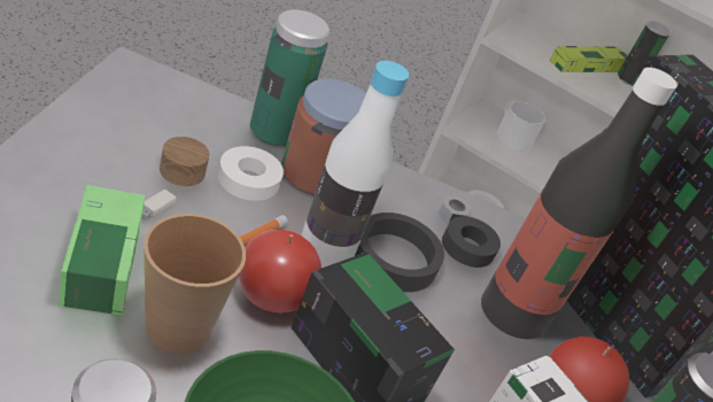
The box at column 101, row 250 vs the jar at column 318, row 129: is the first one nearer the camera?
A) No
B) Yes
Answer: B
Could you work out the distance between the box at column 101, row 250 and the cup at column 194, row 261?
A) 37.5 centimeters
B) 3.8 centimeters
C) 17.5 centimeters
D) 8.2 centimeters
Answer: D
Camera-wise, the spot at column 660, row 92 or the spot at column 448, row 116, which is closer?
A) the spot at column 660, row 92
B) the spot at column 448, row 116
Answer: A
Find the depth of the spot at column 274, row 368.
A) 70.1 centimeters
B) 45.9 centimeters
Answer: A
